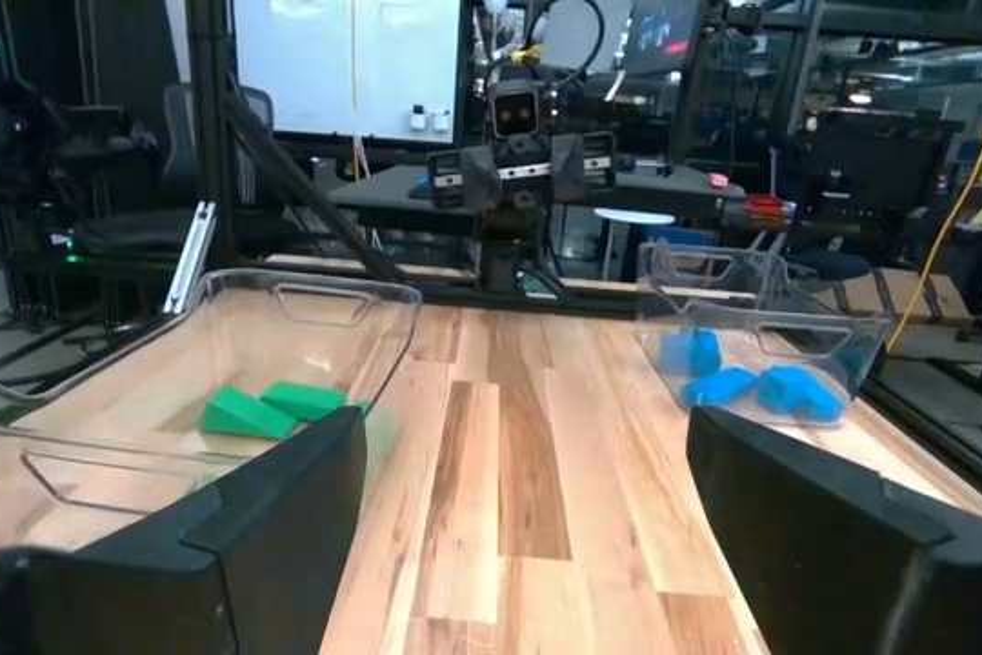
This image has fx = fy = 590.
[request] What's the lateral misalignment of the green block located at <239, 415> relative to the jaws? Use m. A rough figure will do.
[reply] Left: 0.19 m.
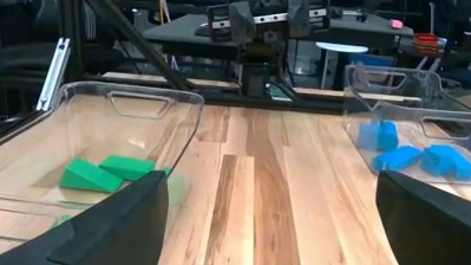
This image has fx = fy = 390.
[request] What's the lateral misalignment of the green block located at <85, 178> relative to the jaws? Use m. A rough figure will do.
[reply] Left: 0.19 m.
